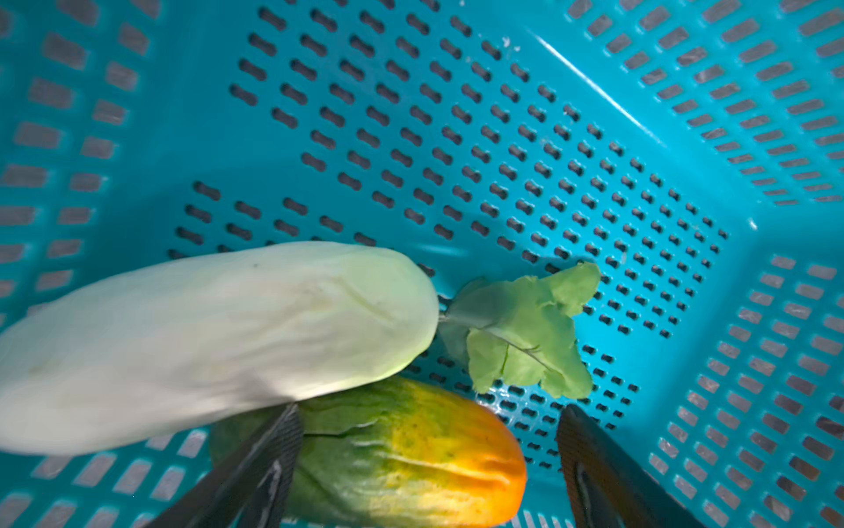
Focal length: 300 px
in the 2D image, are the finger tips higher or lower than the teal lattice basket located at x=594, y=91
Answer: Lower.
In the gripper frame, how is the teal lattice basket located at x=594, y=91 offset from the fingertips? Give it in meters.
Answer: right by 0.082, up by 0.090, forward by 0.098
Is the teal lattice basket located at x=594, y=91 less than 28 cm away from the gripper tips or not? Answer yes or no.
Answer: Yes.
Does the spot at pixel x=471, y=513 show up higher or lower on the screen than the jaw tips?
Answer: Lower.
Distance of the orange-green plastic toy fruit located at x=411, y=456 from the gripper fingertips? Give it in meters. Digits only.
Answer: 0.017
